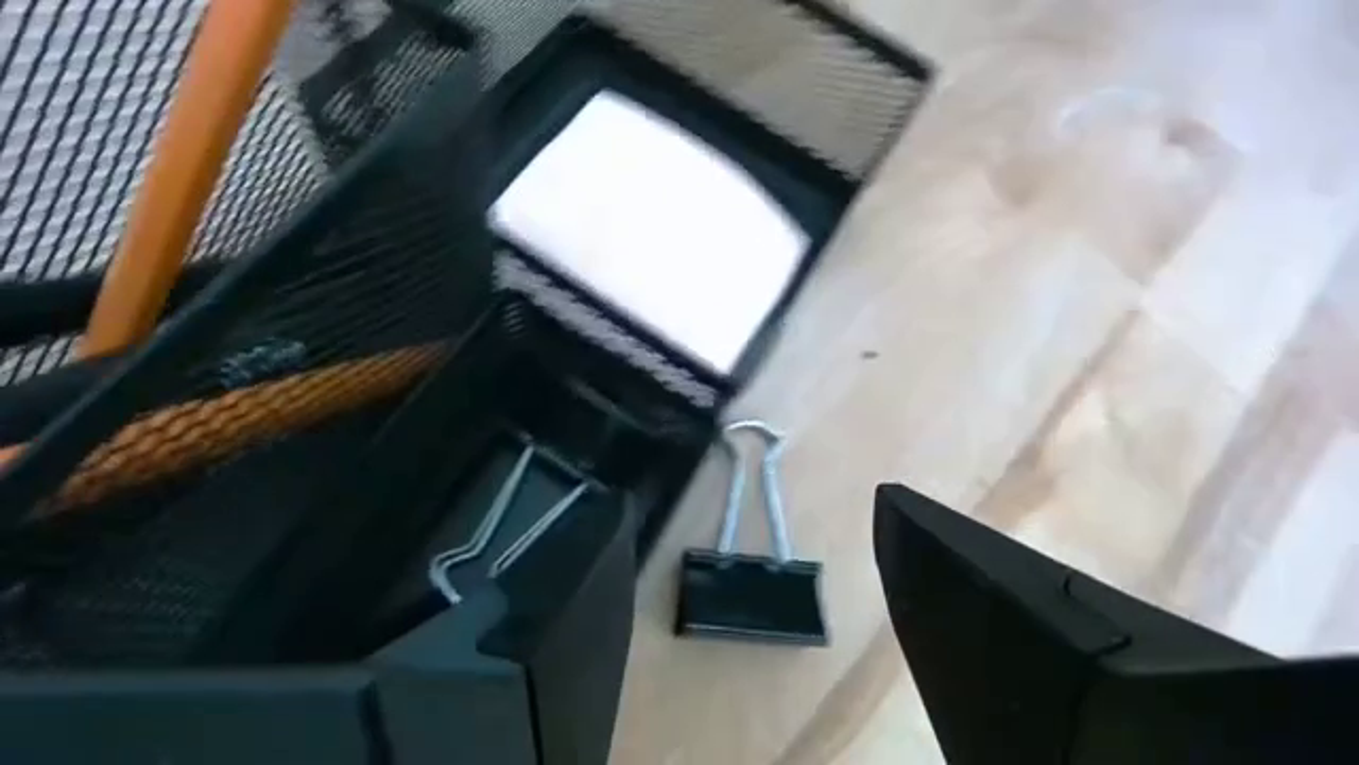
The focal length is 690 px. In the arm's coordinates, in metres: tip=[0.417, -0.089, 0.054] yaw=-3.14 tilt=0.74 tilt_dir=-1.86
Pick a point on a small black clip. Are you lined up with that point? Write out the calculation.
Small black clip: at (748, 572)
Where the gripper would land if lowered straight down: (664, 554)
Error right in the image ≈ 0.020 m
Error up in the image ≈ -0.005 m
Image right, in the arm's axes = (cos(yaw), sin(yaw)) = (cos(-3.14), sin(-3.14)) = (-1.000, -0.002)
Image up, in the arm's axes = (-sin(yaw), cos(yaw)) = (0.002, -1.000)
Move = error right × image right + error up × image up = 0.020 × (-1.000, -0.002) + (-0.005) × (0.002, -1.000) = (-0.020, 0.005) m
New position = tip + move = (0.417, -0.089) + (-0.020, 0.005) = (0.397, -0.084) m
Length of the move = √((-0.020)² + 0.005²) = 0.021 m
Lined up (within 0.02 m)? 0.021 ≥ 0.02, so no
